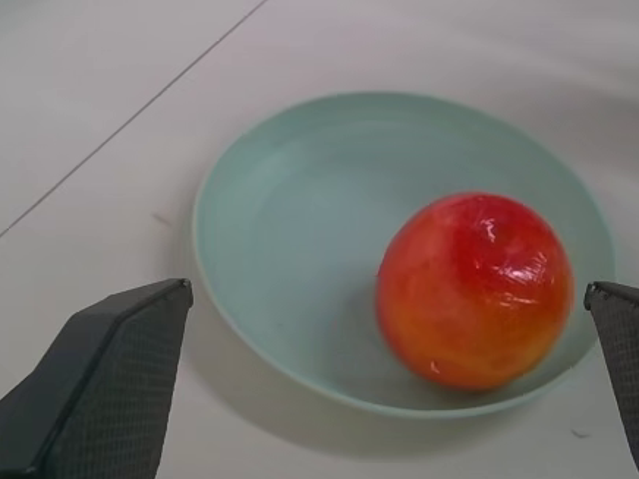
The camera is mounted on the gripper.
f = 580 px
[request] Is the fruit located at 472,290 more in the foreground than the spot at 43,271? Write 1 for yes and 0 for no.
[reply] 1
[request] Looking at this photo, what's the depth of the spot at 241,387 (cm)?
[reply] 22.6 centimetres
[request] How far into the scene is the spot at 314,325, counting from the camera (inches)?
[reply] 9.5 inches
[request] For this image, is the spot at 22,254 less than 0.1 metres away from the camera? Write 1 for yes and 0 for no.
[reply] 0
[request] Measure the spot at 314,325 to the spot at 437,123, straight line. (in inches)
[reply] 5.7 inches
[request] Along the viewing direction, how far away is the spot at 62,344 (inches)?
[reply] 2.9 inches
